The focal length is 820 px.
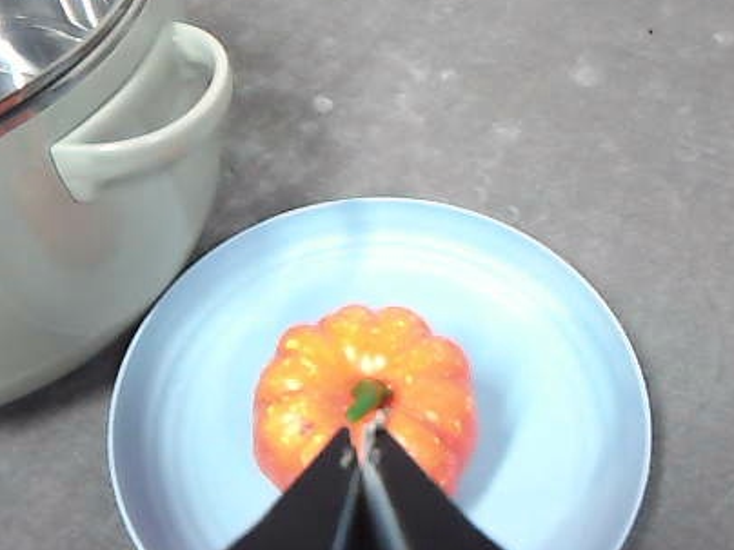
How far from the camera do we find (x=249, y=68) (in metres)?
0.466

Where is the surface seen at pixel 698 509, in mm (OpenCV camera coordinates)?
(122, 86, 302)

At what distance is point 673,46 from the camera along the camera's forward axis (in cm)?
46.5

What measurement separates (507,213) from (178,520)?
20.5 cm

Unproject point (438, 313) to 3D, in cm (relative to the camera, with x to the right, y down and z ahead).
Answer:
(3.1, 1.7, 35.5)

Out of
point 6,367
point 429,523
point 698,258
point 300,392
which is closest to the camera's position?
point 429,523

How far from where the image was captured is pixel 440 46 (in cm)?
47.4

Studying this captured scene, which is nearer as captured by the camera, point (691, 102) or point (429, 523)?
point (429, 523)

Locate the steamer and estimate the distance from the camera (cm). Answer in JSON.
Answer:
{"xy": [4, 275], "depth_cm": 26.5}

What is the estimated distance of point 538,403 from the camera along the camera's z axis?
32.6 centimetres

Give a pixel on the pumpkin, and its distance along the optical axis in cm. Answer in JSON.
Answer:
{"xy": [393, 374], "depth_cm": 27.4}

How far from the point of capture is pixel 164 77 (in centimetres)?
29.0

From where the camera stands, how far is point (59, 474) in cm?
31.7

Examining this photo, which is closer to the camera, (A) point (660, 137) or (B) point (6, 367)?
(B) point (6, 367)

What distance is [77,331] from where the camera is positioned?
304 mm

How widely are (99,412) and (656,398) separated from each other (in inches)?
8.90

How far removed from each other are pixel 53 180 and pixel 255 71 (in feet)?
0.739

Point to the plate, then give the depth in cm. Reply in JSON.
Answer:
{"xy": [565, 383], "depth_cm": 32.9}

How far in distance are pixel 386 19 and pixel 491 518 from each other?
0.310m

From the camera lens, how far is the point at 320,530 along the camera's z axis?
93 mm
